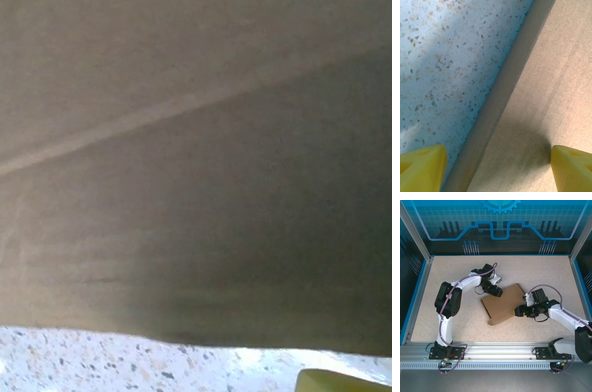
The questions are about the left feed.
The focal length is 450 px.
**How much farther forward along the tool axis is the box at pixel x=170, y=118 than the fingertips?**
approximately 9.4 cm

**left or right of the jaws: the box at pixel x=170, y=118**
right

